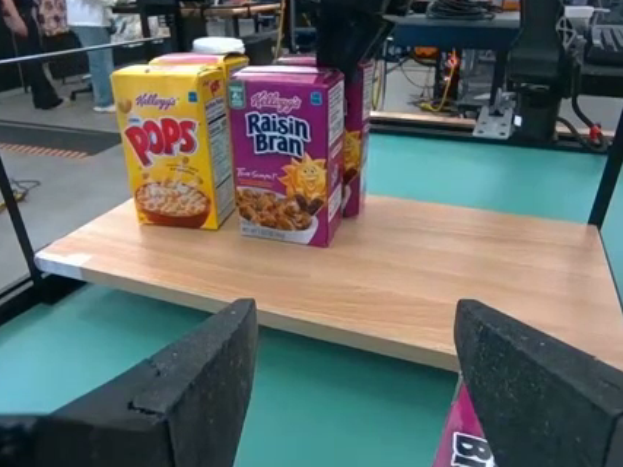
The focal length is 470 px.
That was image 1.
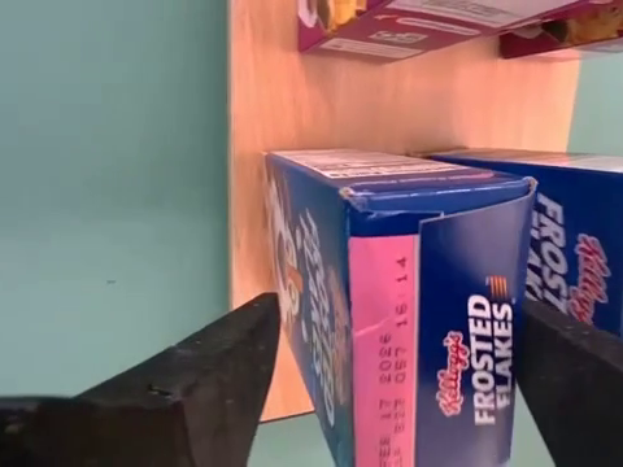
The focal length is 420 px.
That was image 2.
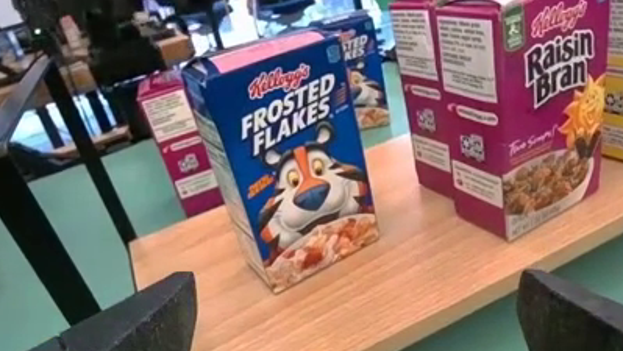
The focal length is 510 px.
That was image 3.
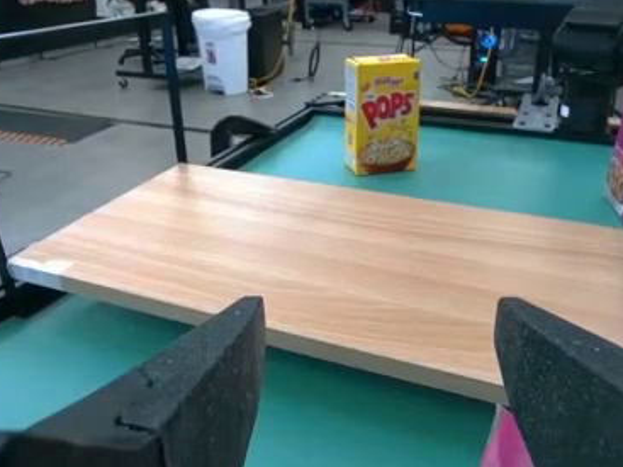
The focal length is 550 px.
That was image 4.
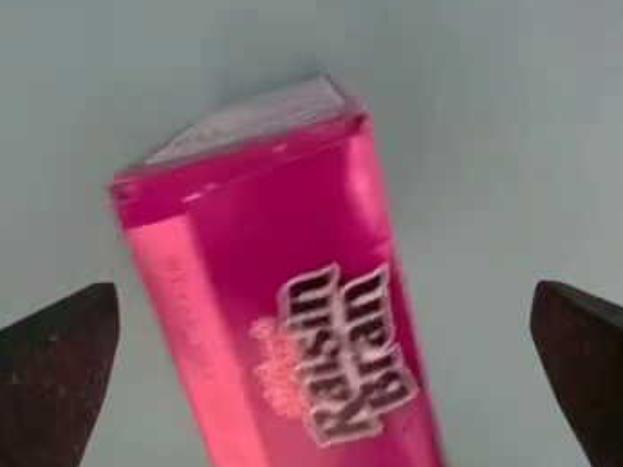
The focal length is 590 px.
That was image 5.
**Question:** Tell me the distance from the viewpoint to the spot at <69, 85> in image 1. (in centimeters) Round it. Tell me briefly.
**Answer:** That's 415 cm.

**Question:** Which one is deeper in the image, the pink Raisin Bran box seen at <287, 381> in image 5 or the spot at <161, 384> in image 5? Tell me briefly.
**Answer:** The spot at <161, 384> in image 5, it's more distant.

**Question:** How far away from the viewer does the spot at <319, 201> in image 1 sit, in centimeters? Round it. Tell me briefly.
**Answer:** The spot at <319, 201> in image 1 sits about 34 cm away.

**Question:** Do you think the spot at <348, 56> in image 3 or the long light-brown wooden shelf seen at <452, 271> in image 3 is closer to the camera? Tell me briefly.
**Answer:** Should be the long light-brown wooden shelf seen at <452, 271> in image 3.

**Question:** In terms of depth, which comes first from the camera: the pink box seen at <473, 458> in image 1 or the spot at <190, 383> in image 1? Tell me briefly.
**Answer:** It looks like the spot at <190, 383> in image 1 is nearer.

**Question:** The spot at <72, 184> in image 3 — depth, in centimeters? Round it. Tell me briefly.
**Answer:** Its depth is about 62 cm.

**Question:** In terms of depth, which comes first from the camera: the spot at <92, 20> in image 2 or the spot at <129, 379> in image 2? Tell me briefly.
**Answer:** The spot at <129, 379> in image 2, it seems.

